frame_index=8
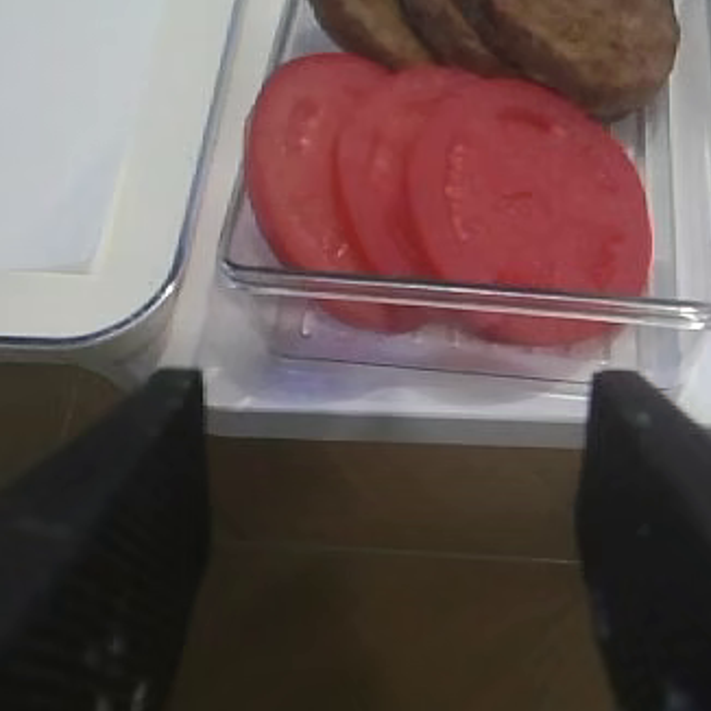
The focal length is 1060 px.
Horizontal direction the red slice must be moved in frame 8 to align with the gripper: left.
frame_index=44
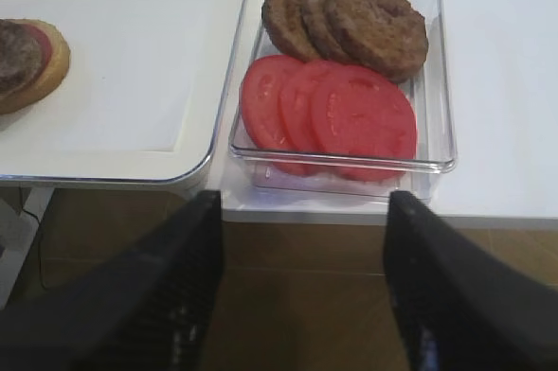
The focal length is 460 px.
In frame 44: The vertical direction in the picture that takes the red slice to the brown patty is up.
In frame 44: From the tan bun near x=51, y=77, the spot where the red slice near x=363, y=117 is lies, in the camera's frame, 23.7 cm to the right, 3.3 cm down and 5.4 cm back.
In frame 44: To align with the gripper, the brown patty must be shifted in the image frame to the left.
